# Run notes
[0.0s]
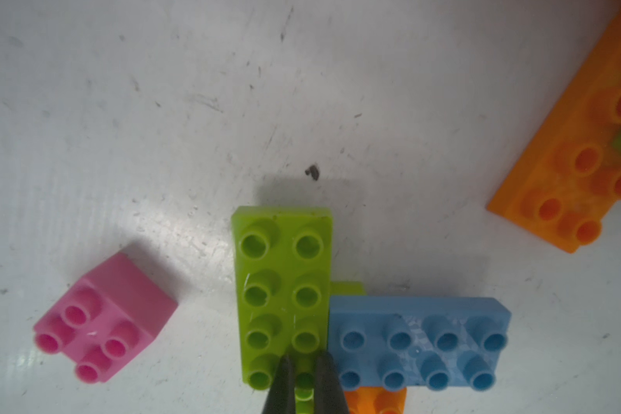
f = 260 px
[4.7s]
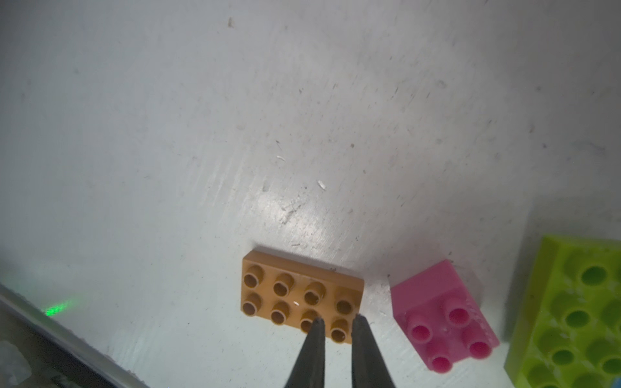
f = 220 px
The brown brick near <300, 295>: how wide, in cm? 3.4
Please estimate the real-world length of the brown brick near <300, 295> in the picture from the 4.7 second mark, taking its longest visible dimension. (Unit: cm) 6.0
